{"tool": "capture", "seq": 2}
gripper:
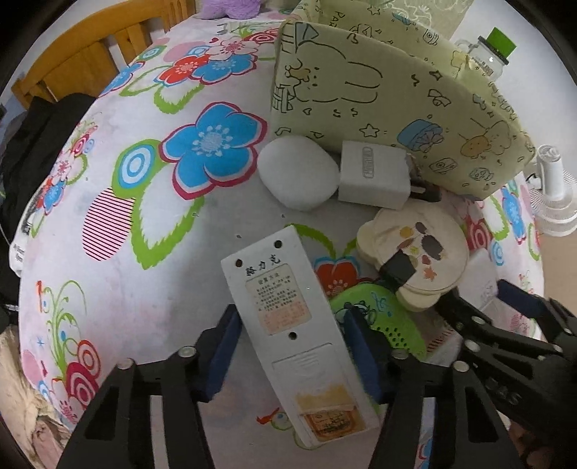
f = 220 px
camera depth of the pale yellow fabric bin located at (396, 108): 9.5 cm
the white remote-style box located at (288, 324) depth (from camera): 10.2 cm
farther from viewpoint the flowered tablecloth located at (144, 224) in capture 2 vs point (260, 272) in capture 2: the flowered tablecloth located at (144, 224) in capture 2
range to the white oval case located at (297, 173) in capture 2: 13.1 cm
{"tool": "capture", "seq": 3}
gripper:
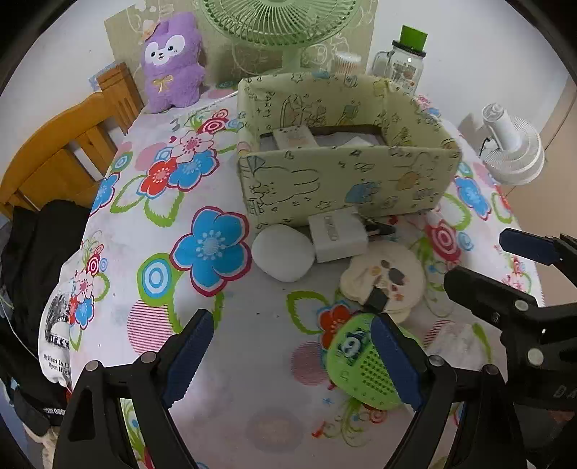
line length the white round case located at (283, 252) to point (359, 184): 8.5 cm
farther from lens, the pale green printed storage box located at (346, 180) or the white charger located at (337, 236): the white charger
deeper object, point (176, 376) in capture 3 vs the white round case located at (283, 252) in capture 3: the white round case located at (283, 252) in capture 3
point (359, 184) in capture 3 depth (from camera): 16.4 cm
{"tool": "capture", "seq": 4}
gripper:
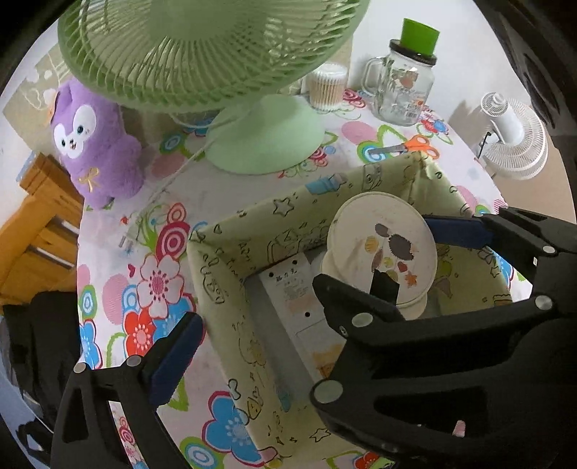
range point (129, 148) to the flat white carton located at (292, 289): 28.3 cm
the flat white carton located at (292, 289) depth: 18.1 cm
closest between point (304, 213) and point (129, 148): point (304, 213)
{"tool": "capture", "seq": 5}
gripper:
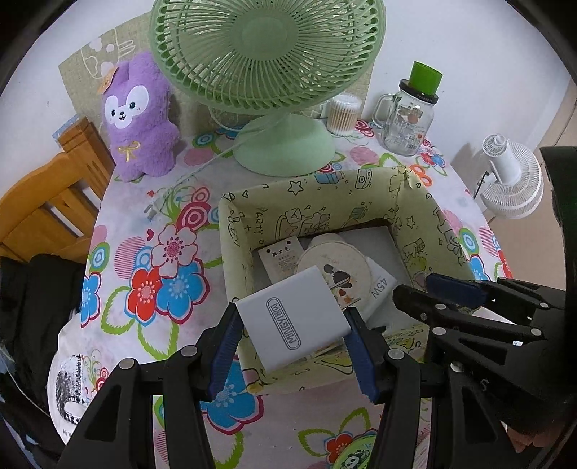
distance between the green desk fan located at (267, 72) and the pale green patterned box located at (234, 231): 14.4 cm
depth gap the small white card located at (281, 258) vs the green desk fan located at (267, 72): 7.8 cm
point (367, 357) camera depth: 7.6 cm
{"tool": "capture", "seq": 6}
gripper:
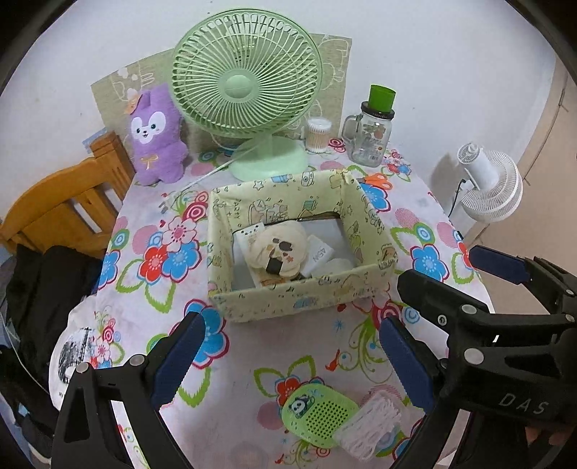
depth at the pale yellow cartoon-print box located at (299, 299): 22.6 cm
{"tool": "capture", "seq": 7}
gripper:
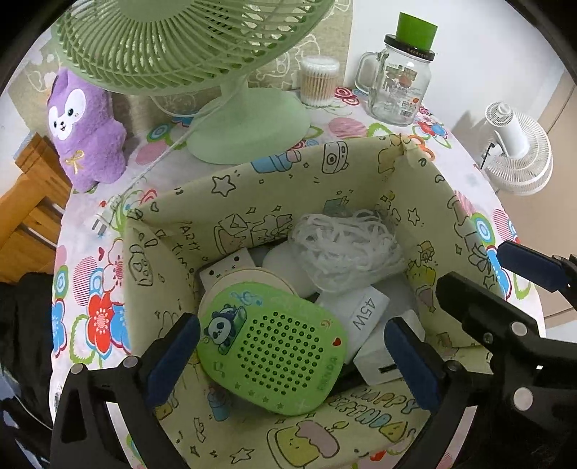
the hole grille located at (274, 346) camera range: 12.2 cm
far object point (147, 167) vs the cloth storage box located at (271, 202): point (147, 167)
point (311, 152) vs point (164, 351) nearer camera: point (164, 351)
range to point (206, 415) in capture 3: 14.3 cm
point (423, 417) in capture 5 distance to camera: 16.6 cm
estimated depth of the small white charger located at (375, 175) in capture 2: 12.5 cm
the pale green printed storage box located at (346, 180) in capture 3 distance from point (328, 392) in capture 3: 17.0 cm
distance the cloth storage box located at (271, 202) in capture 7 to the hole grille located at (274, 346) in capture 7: 8.7 cm
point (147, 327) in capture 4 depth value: 20.0 cm
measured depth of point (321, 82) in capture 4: 25.6 cm
